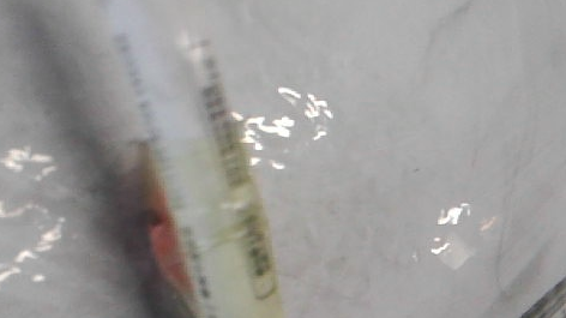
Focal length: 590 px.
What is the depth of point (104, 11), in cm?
11.3
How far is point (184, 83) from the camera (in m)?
0.09
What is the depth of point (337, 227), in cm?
15.6
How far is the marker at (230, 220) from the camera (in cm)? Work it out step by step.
Real size ≈ 1.5 cm
Edges: (178, 236), (263, 211)
Size in pixels = sqrt((263 - 178)^2 + (236 - 211)^2) = 89 px
Depth = focal length * real size / size in pixels = 590 * 1.5 / 89 = 9.9 cm
